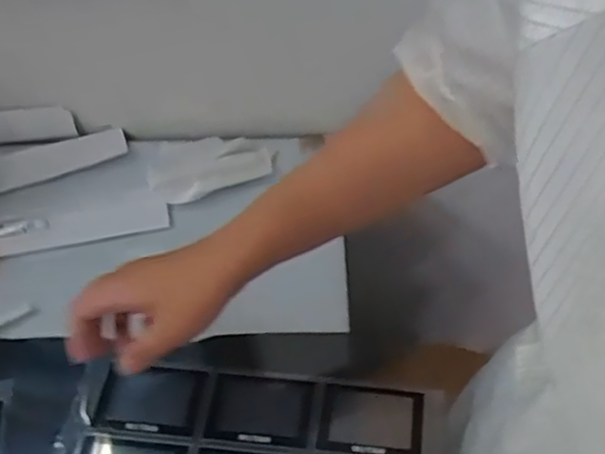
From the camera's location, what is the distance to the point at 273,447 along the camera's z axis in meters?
0.505

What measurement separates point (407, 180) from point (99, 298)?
22.3cm

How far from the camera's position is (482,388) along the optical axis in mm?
507

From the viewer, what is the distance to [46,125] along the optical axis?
0.763m

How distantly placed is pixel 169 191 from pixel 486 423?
1.282 feet

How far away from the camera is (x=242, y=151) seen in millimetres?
719

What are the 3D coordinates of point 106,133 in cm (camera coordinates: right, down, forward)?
(-21.1, -9.6, 76.0)

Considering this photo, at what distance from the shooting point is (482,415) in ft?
1.628

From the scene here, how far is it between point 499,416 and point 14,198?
535 mm

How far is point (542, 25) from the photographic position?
0.192 m

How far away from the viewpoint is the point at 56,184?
0.722 metres

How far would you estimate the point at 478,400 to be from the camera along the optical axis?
20.17 inches

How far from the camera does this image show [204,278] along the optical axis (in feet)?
1.459

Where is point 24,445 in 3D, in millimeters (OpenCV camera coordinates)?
(-223, 179, 527)

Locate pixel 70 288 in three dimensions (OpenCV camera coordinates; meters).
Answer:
(-0.221, 0.064, 0.648)
